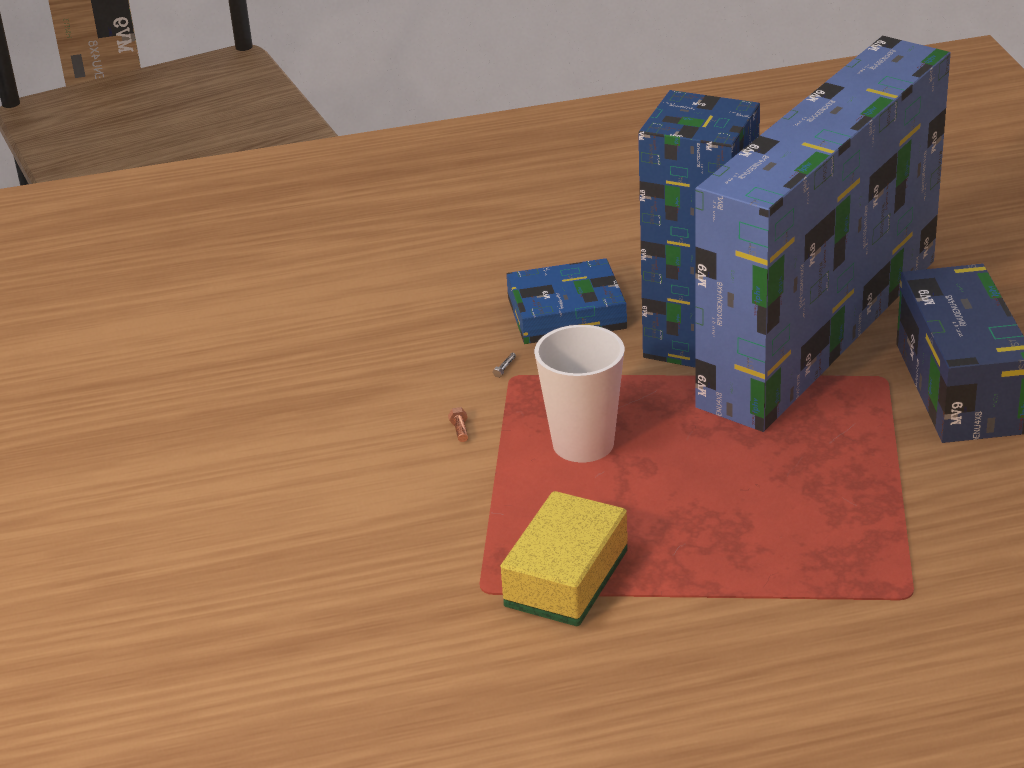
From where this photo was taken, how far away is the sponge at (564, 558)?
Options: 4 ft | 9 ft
4 ft
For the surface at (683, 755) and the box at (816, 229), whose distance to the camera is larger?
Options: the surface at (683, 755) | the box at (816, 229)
the box at (816, 229)
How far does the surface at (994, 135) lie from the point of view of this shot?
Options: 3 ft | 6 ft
6 ft
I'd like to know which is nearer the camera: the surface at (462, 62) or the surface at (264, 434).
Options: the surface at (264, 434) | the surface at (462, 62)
the surface at (264, 434)
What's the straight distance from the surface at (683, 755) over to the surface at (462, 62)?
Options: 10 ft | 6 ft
10 ft
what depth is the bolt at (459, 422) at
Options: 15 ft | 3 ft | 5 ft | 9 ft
5 ft
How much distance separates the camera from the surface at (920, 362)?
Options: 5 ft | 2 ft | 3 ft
5 ft
